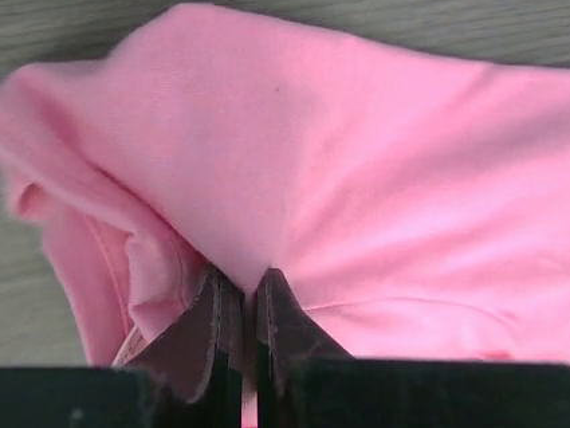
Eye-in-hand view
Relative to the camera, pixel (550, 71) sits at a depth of 0.193 meters.
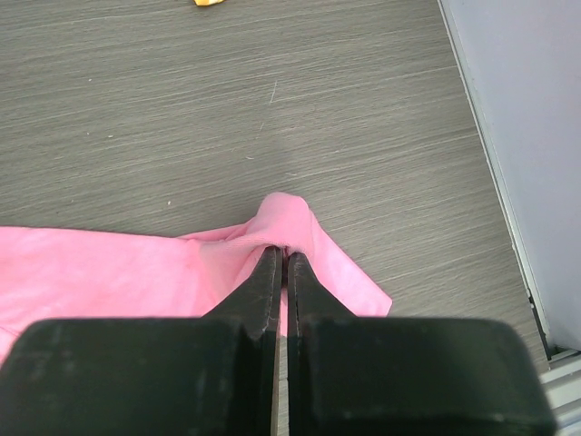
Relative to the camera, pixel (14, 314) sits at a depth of 0.315 meters.
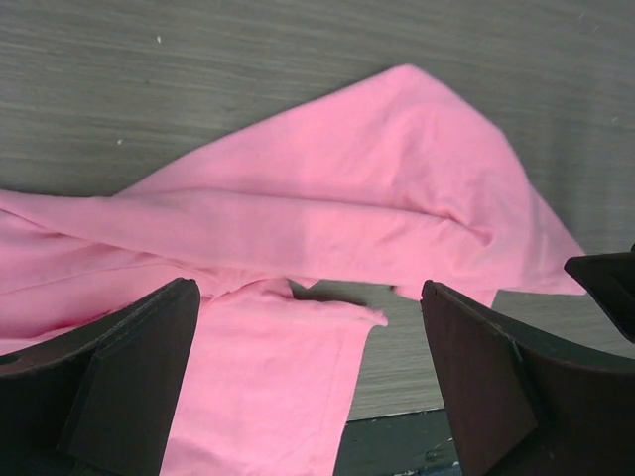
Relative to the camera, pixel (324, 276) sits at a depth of 0.309 meters.
